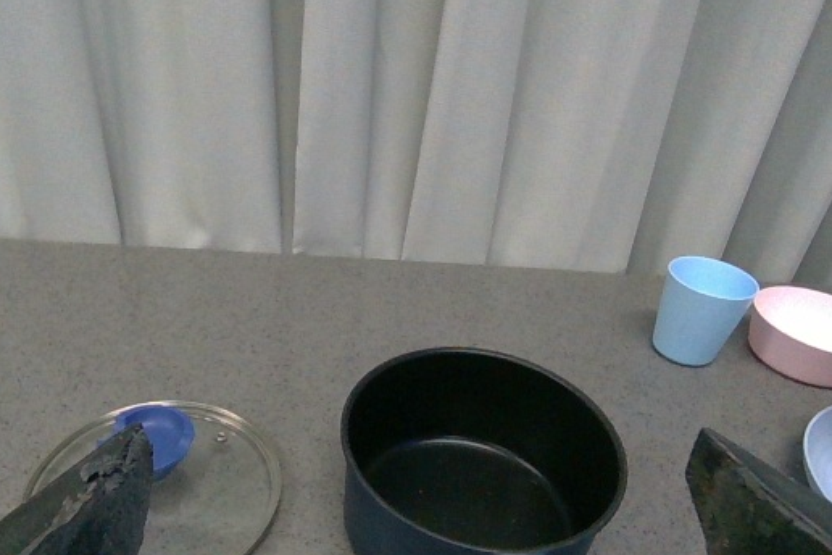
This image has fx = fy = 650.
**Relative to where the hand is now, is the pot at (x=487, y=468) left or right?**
Right.

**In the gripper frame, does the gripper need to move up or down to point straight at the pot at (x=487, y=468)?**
Shift down.

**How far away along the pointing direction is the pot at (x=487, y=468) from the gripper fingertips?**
27.4cm from the fingertips.

